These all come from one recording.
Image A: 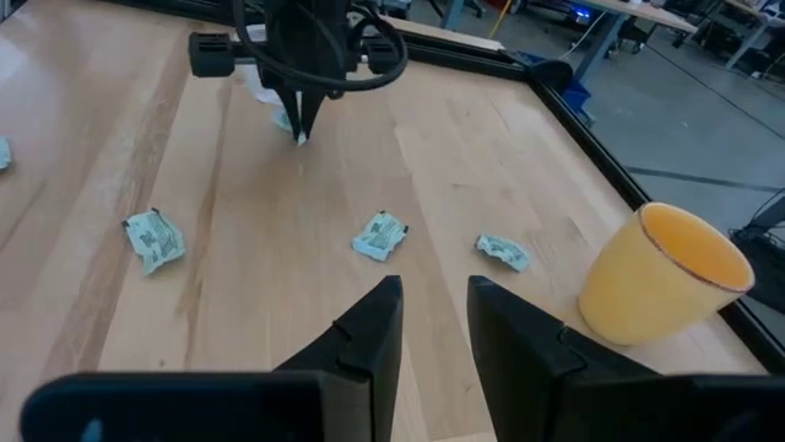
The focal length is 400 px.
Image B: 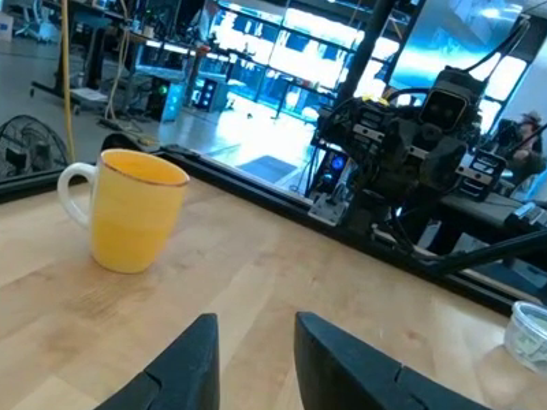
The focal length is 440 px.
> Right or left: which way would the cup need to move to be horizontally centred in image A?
left
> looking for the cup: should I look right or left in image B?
left
